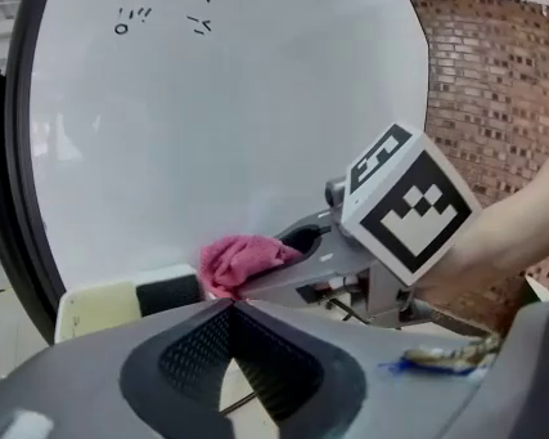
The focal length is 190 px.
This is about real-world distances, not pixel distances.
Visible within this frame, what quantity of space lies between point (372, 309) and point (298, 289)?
0.06 meters

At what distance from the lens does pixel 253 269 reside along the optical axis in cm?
17.1

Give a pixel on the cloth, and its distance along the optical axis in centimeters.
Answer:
(243, 260), 16.8 centimeters

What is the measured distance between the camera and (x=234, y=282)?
17.4cm

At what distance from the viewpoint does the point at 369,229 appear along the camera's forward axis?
10.6 centimetres

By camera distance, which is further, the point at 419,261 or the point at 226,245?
the point at 226,245

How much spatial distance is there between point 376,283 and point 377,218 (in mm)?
52

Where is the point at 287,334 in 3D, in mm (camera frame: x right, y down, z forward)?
(6, 47, 75)

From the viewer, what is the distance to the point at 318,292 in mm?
151

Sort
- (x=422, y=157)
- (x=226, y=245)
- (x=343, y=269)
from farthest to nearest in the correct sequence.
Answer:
(x=226, y=245)
(x=343, y=269)
(x=422, y=157)

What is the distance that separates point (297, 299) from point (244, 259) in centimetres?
5.5

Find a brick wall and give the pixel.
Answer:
[508,95]

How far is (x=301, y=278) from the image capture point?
142mm

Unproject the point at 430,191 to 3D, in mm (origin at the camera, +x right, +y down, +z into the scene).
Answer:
(86, -14, 92)

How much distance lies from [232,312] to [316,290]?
7.5cm

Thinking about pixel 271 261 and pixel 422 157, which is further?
pixel 271 261

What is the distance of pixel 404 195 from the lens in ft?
0.32

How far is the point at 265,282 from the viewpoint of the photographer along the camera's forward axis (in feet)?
0.53

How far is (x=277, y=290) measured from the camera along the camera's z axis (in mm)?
153
